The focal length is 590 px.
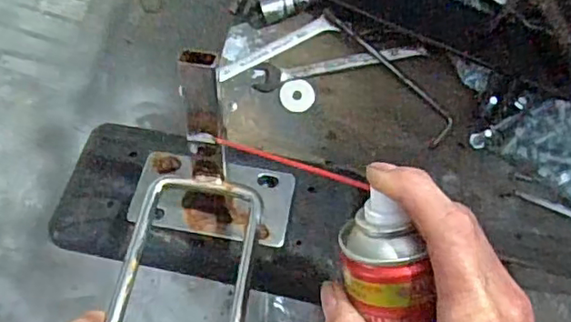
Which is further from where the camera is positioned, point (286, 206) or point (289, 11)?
point (289, 11)

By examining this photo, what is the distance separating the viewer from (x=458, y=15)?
52.0 cm

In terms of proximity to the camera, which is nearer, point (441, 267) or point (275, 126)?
point (441, 267)

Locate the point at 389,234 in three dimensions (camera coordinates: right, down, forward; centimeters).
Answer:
(4.6, 3.3, 26.2)

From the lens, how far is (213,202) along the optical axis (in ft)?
1.41

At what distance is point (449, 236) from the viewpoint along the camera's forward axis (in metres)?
0.24

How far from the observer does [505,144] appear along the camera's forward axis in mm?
504

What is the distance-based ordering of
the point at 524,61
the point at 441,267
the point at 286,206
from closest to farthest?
the point at 441,267
the point at 286,206
the point at 524,61

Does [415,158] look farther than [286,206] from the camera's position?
Yes

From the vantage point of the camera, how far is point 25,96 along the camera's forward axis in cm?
116.5

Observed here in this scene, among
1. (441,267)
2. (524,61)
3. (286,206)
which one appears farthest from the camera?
(524,61)

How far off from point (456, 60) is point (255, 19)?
181mm

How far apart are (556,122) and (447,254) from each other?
312 millimetres

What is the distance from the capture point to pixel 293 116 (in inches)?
20.52

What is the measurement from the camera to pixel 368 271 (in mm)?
269

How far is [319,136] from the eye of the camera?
52.3 cm

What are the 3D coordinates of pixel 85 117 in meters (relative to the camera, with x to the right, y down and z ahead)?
(-0.391, -0.085, 1.156)

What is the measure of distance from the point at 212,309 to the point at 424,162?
0.68m

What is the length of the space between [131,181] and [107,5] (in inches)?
33.48

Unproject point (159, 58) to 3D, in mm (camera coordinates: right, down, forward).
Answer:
(-248, -201, 1161)

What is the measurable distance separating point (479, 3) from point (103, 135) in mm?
340

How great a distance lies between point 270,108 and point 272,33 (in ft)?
0.23

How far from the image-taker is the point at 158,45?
1168 millimetres
